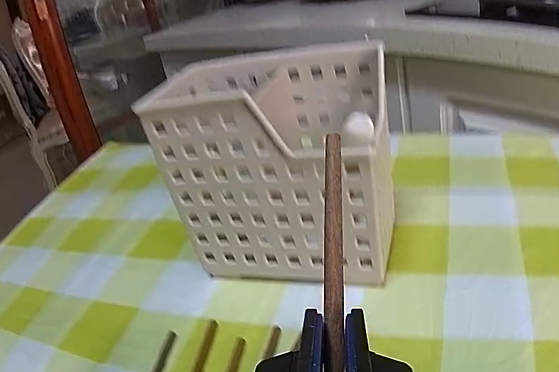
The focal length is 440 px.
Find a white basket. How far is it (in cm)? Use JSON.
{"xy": [236, 131], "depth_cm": 24.6}
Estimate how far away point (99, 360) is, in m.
0.276
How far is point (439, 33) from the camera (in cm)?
52.1
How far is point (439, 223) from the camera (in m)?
0.350
